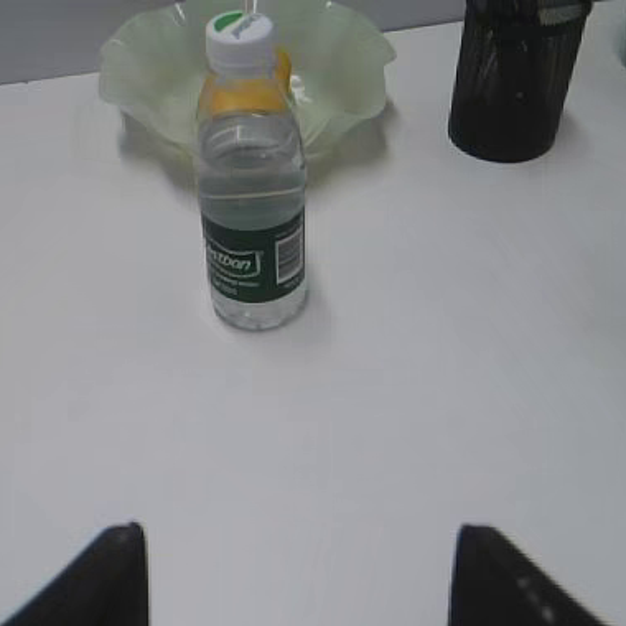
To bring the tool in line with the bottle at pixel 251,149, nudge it left.
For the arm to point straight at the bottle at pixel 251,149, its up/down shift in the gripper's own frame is 0.030 metres up.
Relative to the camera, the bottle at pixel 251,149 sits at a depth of 0.395 metres.
